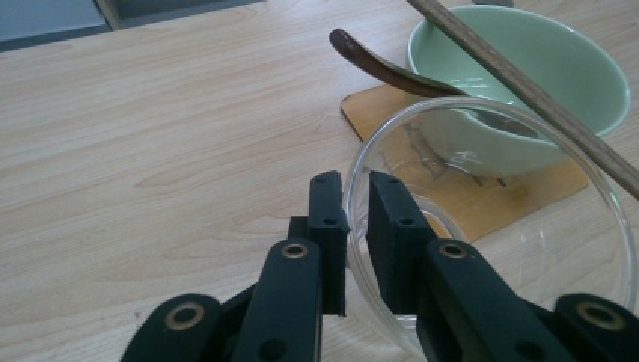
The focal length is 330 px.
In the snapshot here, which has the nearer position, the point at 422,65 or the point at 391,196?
the point at 391,196

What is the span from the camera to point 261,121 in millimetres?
243

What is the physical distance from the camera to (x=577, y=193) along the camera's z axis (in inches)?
8.58

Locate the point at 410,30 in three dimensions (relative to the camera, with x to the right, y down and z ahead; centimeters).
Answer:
(9.0, -14.6, 31.8)

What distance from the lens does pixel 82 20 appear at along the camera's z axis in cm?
116.6

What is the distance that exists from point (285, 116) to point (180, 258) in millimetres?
124

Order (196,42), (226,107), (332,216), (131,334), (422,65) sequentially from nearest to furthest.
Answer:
(332,216)
(131,334)
(422,65)
(226,107)
(196,42)

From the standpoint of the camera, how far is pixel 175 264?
7.13 inches

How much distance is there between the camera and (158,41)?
0.29m

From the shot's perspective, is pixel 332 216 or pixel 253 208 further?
pixel 253 208

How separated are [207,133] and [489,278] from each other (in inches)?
8.38

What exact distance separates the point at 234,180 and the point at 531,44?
0.22m

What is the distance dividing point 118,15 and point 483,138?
5.211 feet

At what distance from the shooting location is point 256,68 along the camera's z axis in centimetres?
27.6

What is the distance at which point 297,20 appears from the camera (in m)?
0.32

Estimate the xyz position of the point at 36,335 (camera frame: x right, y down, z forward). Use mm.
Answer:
(-138, 76, 159)

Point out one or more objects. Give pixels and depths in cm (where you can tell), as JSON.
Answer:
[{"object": "clear glass bowl", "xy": [490, 227]}, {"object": "long wooden stick", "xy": [528, 91], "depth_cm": 16.3}, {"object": "dark spoon", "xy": [383, 64], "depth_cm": 12.5}]

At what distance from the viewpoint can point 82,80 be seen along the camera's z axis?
0.26 m
